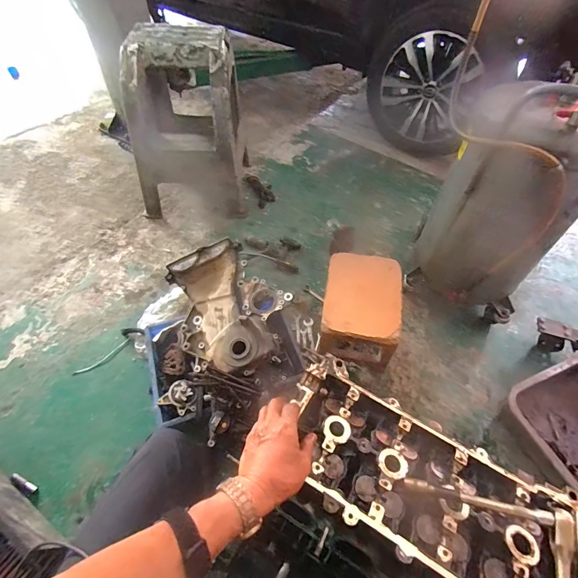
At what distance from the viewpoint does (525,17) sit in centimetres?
127.0

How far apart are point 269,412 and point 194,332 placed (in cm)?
54.7

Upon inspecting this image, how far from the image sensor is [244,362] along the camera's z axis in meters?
0.877

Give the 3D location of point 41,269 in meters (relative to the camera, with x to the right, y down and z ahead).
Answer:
(-0.924, -0.072, 1.282)

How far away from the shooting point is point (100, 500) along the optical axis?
845 millimetres

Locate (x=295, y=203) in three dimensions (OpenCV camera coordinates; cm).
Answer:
(2.9, -38.1, 153.5)

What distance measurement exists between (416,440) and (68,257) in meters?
1.375

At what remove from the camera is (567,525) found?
391 millimetres

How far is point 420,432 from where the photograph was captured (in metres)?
0.525

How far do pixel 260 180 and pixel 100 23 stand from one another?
0.878m

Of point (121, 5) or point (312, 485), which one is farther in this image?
point (121, 5)

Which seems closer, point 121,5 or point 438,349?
point 438,349

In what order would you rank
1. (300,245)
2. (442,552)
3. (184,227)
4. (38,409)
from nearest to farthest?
1. (442,552)
2. (38,409)
3. (300,245)
4. (184,227)

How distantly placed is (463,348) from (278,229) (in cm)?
79.8

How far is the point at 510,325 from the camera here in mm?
1047

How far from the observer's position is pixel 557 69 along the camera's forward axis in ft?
4.496

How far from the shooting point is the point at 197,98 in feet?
6.606

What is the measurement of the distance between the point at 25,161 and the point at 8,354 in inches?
41.49

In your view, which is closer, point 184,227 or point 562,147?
point 562,147

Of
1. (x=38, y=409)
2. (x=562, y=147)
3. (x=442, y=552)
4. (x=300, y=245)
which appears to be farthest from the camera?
(x=300, y=245)

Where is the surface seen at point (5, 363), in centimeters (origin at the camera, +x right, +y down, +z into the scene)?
(-86.8, 22.8, 105.0)

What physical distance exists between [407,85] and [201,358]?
5.093ft

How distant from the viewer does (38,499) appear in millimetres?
875
